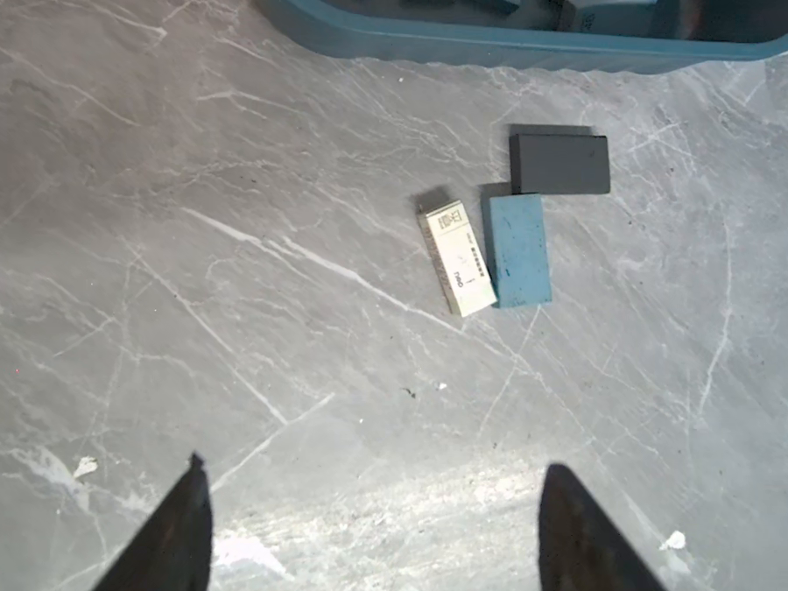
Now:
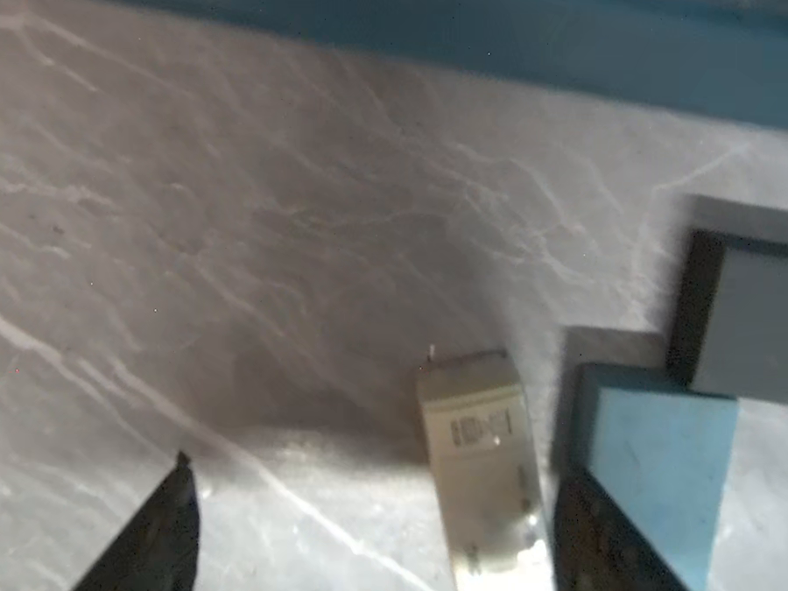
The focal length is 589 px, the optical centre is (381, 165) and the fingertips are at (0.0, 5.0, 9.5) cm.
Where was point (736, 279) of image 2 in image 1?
[525, 149]
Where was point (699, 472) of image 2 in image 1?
[532, 225]
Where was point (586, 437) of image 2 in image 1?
[490, 223]
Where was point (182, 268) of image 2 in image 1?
[310, 189]
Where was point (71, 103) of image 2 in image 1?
[255, 124]
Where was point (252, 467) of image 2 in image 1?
[354, 277]
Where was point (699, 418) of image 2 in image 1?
[527, 203]
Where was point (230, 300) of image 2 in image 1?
[333, 199]
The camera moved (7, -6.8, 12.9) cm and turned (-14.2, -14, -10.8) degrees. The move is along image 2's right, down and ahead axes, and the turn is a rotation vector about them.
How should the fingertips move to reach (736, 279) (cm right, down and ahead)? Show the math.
In image 1: (525, 149)
Lens distortion: small
Corrected for the turn = (525, 149) rotated by (14.2, 14, 10.8) degrees = (714, 36)
Parallax in y = 36 − 279 = -243 px
Pixels from centre = 36 − 165 = -129 px
Depth = (focal length × move down − pixels from centre × move ahead) ÷ parallax = (589 × (-6.8) − (-129) × 12.9) ÷ (-243) = (-4005.2 − (-1664.1)) ÷ (-243) = -2341.1 ÷ (-243) = 9.6 cm
Right of the camera = (x − centre x) × depth ÷ focal length = (736 − 381) × 9.6 ÷ 589 = 5.8 cm
Down from the camera = (y − centre y) × depth ÷ focal length = (279 − 165) × 9.6 ÷ 589 = 1.9 cm
From the fingertips = (right, down, depth) − fingertips = (5.8, 1.9, 9.6) − (0.0, 5.0, 9.5) = (5.8, -3.1, 0.1) cm
Would the fingertips close on that exact spot? no
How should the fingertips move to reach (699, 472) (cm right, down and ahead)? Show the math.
In image 1: (532, 225)
Lens distortion: small
Corrected for the turn = (532, 225) rotated by (14.2, 14, 10.8) degrees = (697, 122)
Parallax in y = 122 − 472 = -350 px
Pixels from centre = 122 − 165 = -43 px
Depth = (focal length × move down − pixels from centre × move ahead) ÷ parallax = (589 × (-6.8) − (-43) × 12.9) ÷ (-350) = (-4005.2 − (-554.7)) ÷ (-350) = -3450.5 ÷ (-350) = 9.9 cm
Right of the camera ≈ 5.4 cm
Down from the camera ≈ 4.8 cm
From the fingertips = (right, down, depth) − fingertips = (5.4, 4.8, 9.9) − (0.0, 5.0, 9.5) = (5.4, -0.2, 0.4) cm
Would the fingertips close on that exact spot? no
